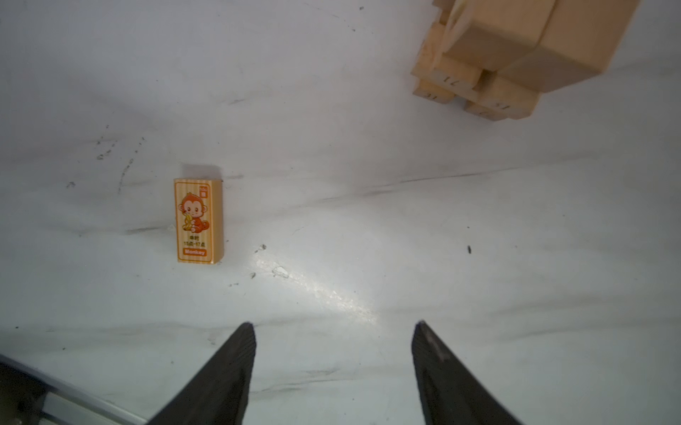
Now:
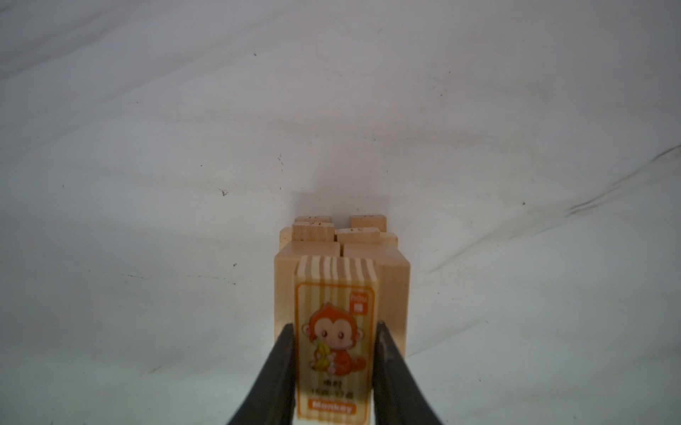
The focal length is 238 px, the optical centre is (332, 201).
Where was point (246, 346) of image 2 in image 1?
[343, 106]
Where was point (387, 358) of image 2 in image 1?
on the gripper
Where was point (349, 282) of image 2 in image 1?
moved
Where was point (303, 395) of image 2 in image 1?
moved
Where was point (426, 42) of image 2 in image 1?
out of view
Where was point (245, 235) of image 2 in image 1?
out of view
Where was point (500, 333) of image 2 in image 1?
[603, 173]
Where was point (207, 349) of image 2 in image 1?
[301, 95]
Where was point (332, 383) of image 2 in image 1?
moved
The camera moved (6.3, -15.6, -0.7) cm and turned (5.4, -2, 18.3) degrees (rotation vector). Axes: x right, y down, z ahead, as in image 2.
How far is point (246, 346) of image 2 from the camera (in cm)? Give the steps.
Same point in image 1: (343, 106)
Lens distortion: small, but non-square pixels can throw off triangulation
Depth by eye ~ 18.7 cm
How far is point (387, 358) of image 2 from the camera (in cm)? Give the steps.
Same point in image 1: it moves with the camera, so can't triangulate
Depth by eye ~ 7.3 cm
